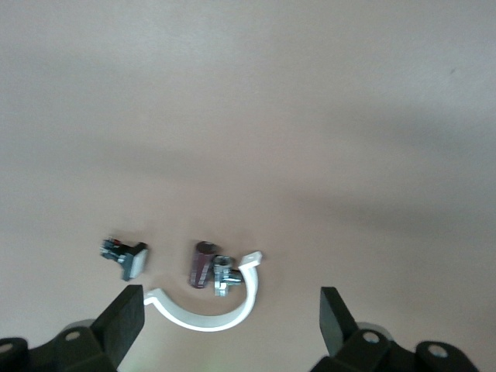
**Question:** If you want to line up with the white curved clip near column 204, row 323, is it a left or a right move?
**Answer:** Should be left.

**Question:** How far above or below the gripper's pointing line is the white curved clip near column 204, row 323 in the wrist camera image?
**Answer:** About 16.8 centimeters down.

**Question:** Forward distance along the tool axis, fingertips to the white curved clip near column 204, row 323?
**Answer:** Approximately 27.9 centimeters.

